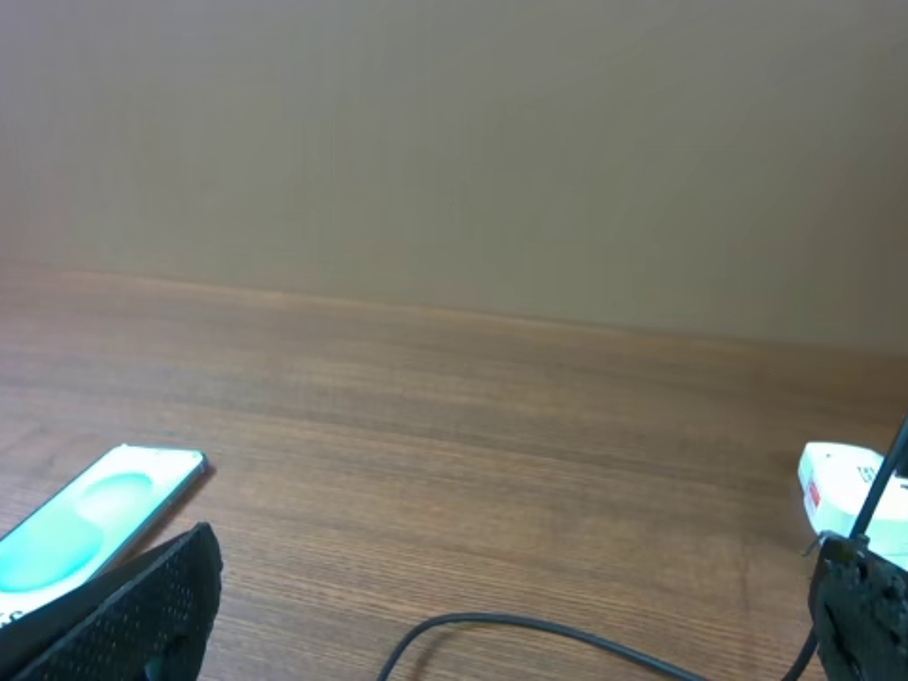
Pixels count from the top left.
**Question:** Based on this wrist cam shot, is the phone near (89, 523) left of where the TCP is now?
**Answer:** Yes

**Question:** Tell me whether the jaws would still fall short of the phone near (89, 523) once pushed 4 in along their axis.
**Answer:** Yes

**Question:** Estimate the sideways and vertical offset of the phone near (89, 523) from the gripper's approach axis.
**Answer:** Left by 9.5 in, down by 6.5 in

